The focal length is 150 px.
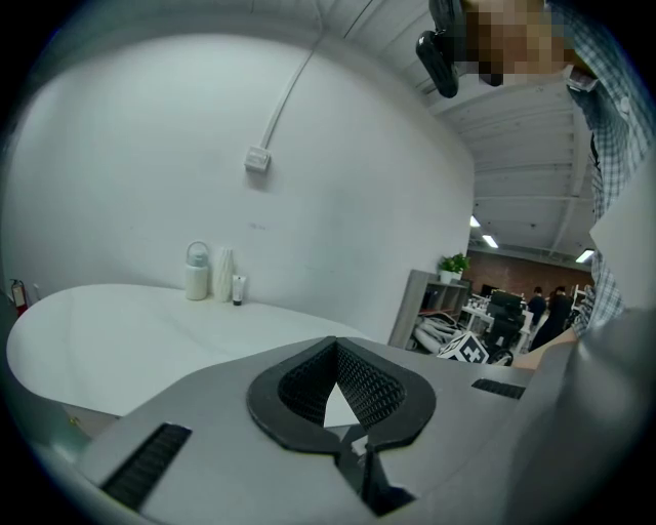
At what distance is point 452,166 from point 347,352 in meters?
1.746

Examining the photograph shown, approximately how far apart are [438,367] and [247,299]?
711 millimetres

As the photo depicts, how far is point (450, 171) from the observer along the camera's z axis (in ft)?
3.506

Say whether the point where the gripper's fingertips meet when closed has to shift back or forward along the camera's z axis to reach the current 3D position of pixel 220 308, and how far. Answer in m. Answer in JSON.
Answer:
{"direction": "forward", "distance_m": 0.374}

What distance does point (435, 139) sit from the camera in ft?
3.075

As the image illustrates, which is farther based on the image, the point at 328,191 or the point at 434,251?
the point at 434,251

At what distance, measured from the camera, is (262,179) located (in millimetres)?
564

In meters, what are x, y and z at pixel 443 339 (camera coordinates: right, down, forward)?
(0.759, 0.538, 0.861)

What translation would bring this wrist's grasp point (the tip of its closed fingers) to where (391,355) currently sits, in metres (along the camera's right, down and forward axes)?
(0.024, -0.002, -0.035)

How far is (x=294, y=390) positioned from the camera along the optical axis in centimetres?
5.9

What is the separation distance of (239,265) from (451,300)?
1599 mm

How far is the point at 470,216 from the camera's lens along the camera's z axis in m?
1.339

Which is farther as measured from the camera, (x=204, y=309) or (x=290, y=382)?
(x=204, y=309)

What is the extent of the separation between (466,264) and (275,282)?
4.381 ft

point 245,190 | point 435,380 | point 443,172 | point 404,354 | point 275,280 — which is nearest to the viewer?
point 435,380

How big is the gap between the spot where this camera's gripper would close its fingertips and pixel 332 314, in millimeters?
736

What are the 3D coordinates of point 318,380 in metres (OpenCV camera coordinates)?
(-0.008, 0.069, 0.076)

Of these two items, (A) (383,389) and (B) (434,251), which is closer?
(A) (383,389)

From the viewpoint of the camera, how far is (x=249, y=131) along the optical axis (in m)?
0.491

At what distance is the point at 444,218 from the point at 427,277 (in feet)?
1.985

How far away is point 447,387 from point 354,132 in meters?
0.971

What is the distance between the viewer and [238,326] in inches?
16.66

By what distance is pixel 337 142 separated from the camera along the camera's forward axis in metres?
0.653

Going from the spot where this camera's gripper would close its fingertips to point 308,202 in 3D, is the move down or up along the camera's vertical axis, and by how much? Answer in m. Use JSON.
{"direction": "up", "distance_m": 0.316}

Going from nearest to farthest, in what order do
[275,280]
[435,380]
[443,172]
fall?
[435,380]
[275,280]
[443,172]

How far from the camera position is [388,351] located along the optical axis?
8.1 centimetres

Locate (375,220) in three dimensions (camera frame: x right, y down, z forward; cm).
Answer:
(23.6, -22.4, 81.6)
